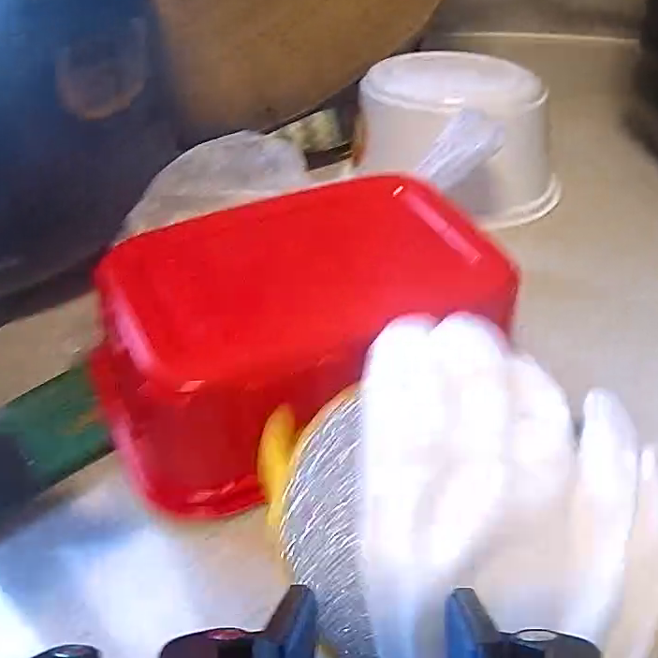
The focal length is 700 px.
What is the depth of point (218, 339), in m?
0.22
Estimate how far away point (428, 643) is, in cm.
13.3
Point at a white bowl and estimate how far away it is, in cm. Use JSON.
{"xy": [408, 95], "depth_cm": 36.5}
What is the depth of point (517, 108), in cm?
35.8
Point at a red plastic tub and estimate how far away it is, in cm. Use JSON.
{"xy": [237, 314], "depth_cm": 22.8}
